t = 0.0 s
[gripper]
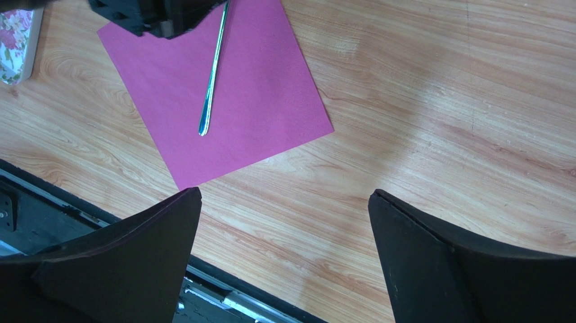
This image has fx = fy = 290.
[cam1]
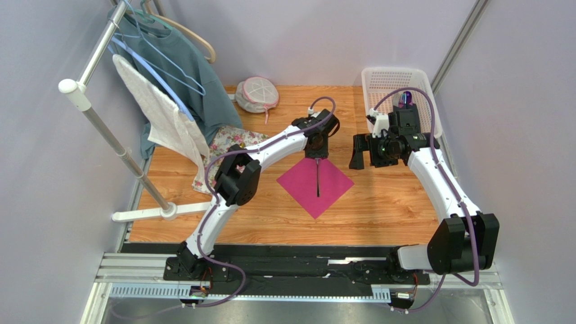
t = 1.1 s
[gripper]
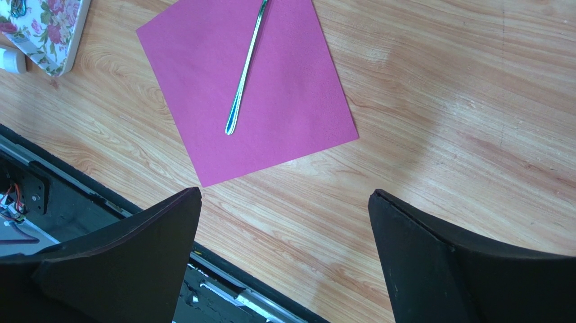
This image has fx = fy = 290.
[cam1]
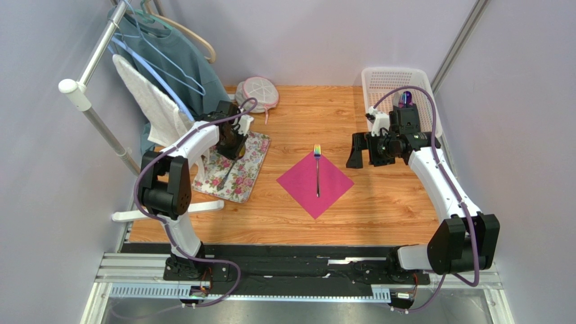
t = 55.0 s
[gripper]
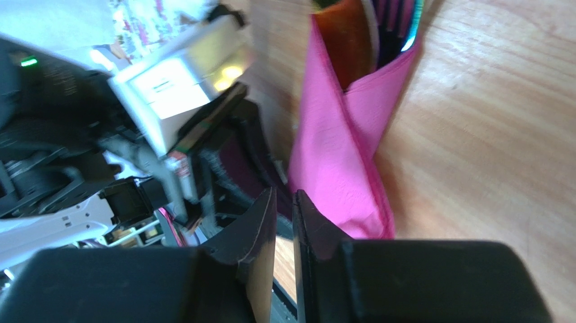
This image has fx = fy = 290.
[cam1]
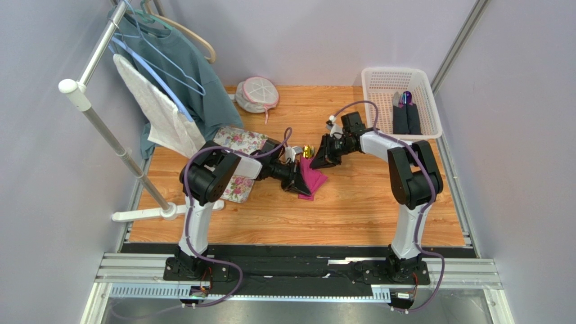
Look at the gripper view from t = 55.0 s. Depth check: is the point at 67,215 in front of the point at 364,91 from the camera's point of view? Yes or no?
No.
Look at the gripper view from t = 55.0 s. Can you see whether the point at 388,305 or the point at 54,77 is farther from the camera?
point at 54,77
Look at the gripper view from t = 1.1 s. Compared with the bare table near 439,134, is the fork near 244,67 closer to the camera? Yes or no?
No.
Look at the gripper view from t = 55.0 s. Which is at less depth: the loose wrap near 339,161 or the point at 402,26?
point at 402,26
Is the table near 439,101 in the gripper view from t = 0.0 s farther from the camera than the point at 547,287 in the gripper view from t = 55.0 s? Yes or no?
Yes.
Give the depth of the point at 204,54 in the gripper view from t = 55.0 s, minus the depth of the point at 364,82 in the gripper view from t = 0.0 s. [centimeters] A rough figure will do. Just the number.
-13
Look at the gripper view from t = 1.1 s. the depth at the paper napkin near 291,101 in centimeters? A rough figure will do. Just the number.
29
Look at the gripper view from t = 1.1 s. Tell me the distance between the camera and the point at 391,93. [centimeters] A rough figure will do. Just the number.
26
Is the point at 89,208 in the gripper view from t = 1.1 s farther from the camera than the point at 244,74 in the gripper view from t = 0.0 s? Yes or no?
Yes.
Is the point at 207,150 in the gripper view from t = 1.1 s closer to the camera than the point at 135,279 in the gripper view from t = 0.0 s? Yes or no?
No.
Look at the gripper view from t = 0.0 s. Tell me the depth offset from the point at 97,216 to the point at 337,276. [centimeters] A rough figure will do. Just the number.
-9
